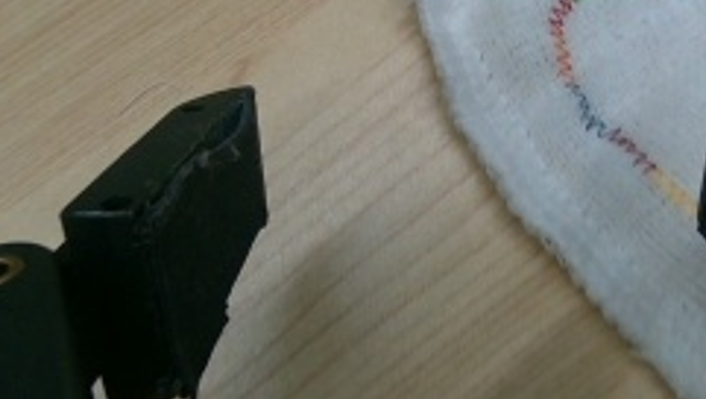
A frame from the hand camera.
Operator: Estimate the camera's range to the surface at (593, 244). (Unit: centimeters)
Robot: 11.3 cm
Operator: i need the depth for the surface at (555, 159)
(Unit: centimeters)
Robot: 12.1 cm
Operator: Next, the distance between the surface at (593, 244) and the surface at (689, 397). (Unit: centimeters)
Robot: 3.0 cm
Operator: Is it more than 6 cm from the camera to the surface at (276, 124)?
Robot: Yes
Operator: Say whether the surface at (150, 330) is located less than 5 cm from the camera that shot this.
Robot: No
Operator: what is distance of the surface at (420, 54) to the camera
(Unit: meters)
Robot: 0.134 m
